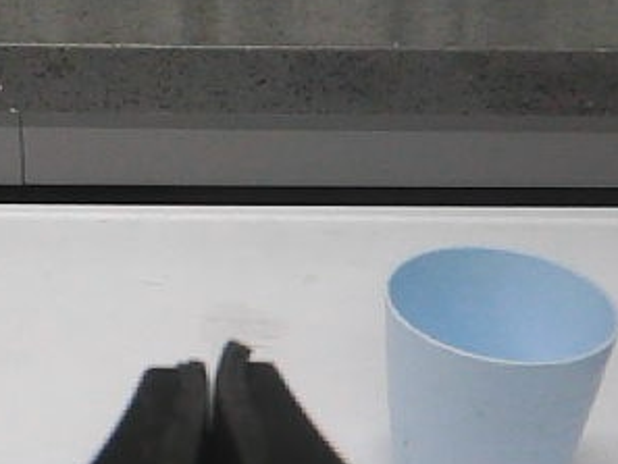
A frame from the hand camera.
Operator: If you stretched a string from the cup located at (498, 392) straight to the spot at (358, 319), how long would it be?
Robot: 6.7 in
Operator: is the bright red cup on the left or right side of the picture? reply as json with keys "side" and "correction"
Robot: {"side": "right", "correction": "the cup is light blue, not bright red"}
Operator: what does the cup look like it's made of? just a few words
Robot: plastic, by the look of it
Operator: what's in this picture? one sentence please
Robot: a light blue cup stands on a white surface, with dark gripper fingers at the bottom and a speckled grey ledge behind.
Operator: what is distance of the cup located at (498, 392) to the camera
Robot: 12.8 in
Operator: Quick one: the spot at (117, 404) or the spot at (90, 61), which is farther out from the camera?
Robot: the spot at (90, 61)
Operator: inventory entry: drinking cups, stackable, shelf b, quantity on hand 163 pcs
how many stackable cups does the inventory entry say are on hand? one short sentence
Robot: the entry lists 163 pcs on hand.
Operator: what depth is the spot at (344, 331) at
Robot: 19.1 in
